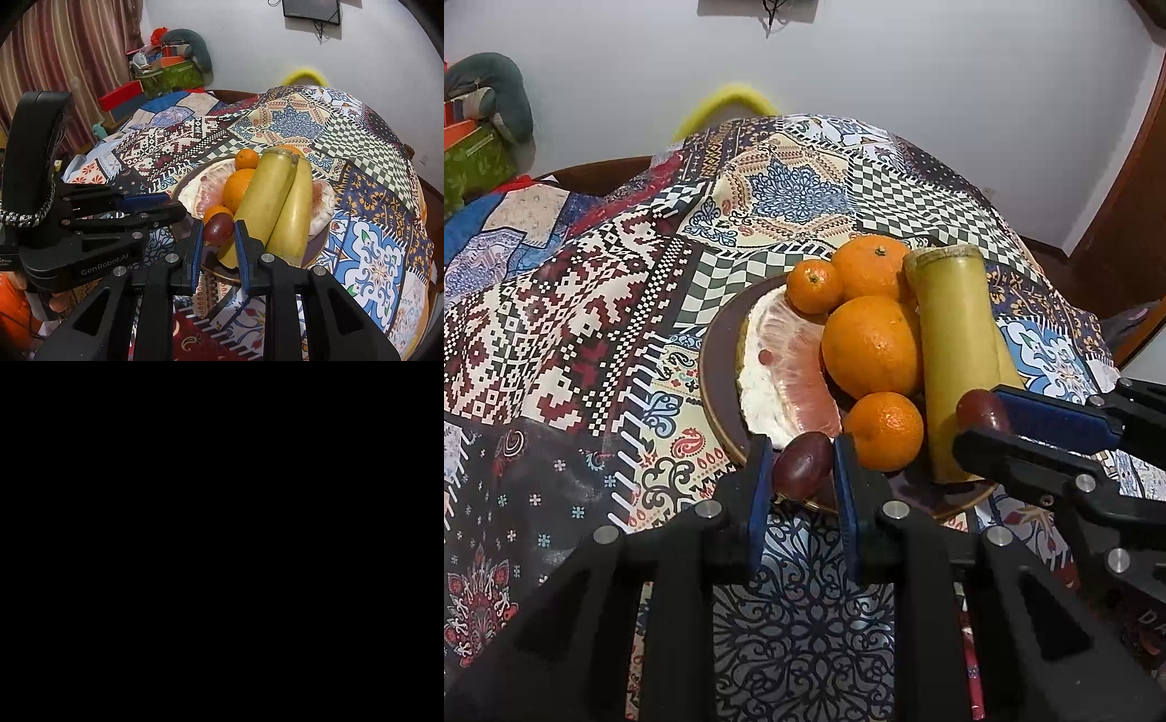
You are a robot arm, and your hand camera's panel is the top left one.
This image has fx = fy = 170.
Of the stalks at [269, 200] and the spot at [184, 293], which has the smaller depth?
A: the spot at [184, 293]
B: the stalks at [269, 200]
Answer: A
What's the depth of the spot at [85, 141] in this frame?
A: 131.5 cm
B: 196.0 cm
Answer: A
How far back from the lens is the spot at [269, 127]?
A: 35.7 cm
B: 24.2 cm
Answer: A
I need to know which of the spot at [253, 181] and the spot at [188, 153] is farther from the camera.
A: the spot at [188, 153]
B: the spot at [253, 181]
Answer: A
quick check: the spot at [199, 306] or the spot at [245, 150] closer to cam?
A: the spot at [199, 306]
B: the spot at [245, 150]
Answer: A
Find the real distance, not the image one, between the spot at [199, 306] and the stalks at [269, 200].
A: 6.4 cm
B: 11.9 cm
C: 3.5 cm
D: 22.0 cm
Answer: B
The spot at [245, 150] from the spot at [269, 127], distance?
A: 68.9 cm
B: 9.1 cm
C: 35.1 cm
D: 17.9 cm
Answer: D
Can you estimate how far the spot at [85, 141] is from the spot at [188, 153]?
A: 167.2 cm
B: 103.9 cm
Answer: A
